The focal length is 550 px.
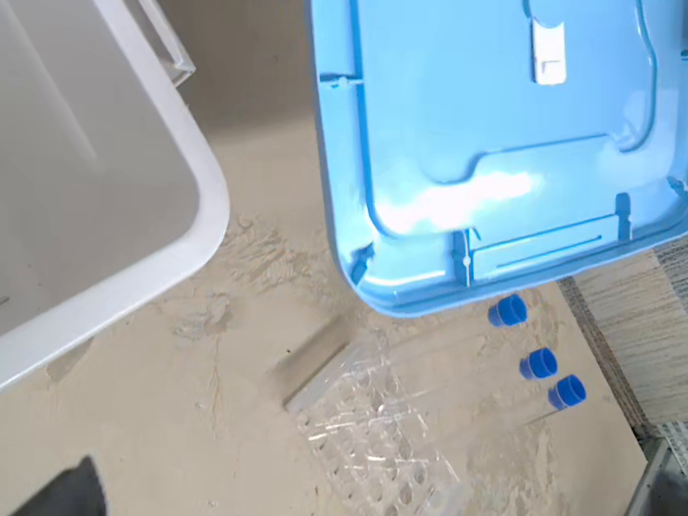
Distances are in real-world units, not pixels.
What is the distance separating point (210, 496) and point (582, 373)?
45.8 cm

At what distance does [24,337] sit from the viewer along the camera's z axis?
0.170 metres

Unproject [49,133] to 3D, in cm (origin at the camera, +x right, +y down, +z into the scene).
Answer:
(-13.9, -5.7, 26.7)

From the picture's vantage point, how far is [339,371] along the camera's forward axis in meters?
0.442

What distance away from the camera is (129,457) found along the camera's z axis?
344 mm

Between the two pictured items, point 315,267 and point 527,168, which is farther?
point 315,267

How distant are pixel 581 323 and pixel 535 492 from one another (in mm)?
242

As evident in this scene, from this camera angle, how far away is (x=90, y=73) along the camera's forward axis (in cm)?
23.5

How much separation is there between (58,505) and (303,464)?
0.329 meters

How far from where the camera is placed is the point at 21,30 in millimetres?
252

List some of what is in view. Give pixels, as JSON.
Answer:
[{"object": "clear tube rack", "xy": [385, 461]}]

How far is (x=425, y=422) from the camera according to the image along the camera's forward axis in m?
0.484

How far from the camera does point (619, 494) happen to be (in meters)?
0.617

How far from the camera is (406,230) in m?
0.232

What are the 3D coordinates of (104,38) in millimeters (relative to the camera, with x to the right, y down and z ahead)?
(-96, -84, 221)

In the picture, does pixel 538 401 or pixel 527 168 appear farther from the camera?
pixel 538 401

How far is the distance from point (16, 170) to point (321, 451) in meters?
0.260

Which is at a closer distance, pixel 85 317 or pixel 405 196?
pixel 85 317
